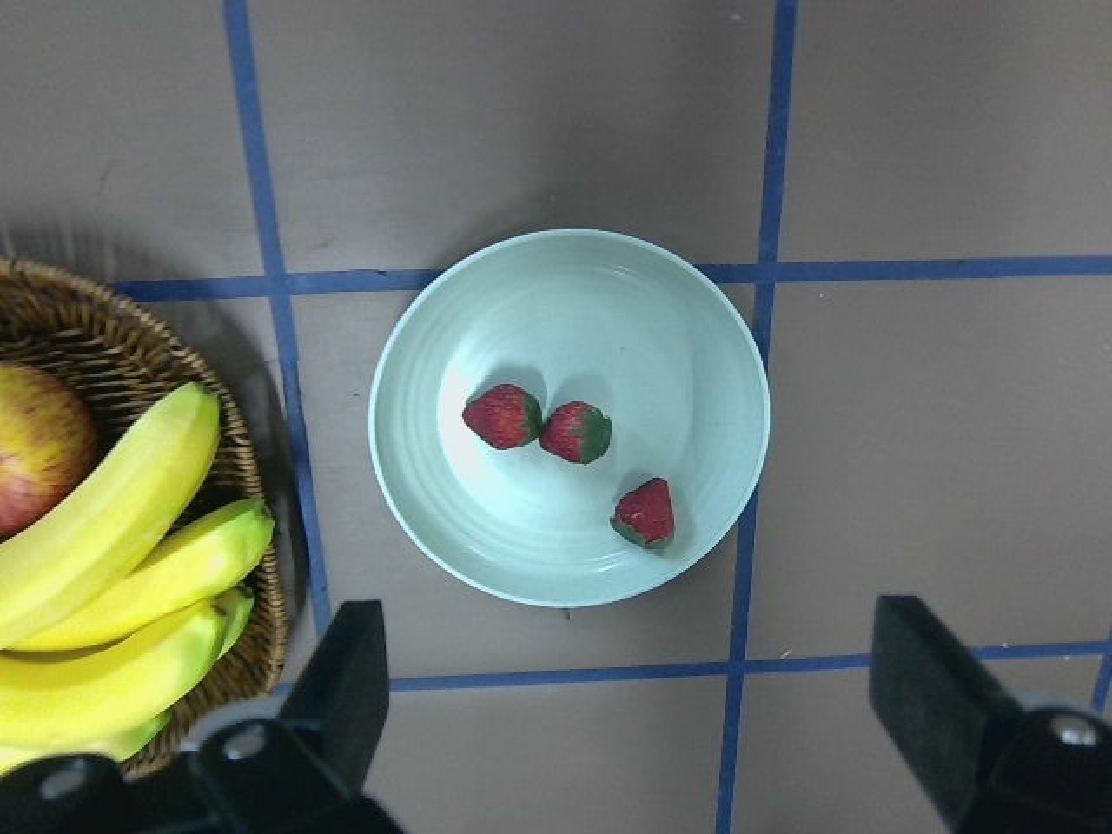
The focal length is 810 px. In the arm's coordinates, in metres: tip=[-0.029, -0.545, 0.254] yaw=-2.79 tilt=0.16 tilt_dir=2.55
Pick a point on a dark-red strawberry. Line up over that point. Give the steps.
Dark-red strawberry: at (504, 416)
Going straight down, the gripper lands at: (556, 324)
Gap right in the picture ≈ -0.027 m
Gap up in the picture ≈ -0.037 m
Picture right, in the arm's axes = (cos(yaw), sin(yaw)) = (cos(-2.79), sin(-2.79)) = (-0.939, -0.344)
Picture up, in the arm's axes = (-sin(yaw), cos(yaw)) = (0.344, -0.939)
Move = gap right × picture right + gap up × picture up = -0.027 × (-0.939, -0.344) + (-0.037) × (0.344, -0.939) = (0.013, 0.044) m
Target = tip + move = (-0.029, -0.545) + (0.013, 0.044) = (-0.016, -0.501) m
Length of the move = √(0.013² + 0.044²) = 0.046 m
Lined up already (within 0.02 m)? 0.046 ≥ 0.02, so no
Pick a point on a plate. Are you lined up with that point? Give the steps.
Plate: at (603, 320)
Going straight down, the gripper lands at: (556, 324)
Gap right in the picture ≈ 0.023 m
Gap up in the picture ≈ 0.001 m
Picture right, in the arm's axes = (cos(yaw), sin(yaw)) = (cos(-2.79), sin(-2.79)) = (-0.939, -0.344)
Picture up, in the arm's axes = (-sin(yaw), cos(yaw)) = (0.344, -0.939)
Move = gap right × picture right + gap up × picture up = 0.023 × (-0.939, -0.344) + 0.001 × (0.344, -0.939) = (-0.021, -0.009) m
Target = tip + move = (-0.029, -0.545) + (-0.021, -0.009) = (-0.050, -0.554) m
Length of the move = √((-0.021)² + (-0.009)²) = 0.023 m
Lined up (within 0.02 m)? 0.023 ≥ 0.02, so no
